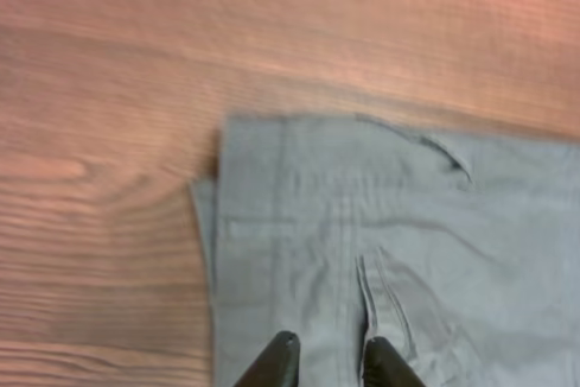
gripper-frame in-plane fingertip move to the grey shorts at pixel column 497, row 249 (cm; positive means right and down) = (13.8, 9.8)
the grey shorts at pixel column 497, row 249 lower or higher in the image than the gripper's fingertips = higher
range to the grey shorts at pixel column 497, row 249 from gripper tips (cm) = 26.9
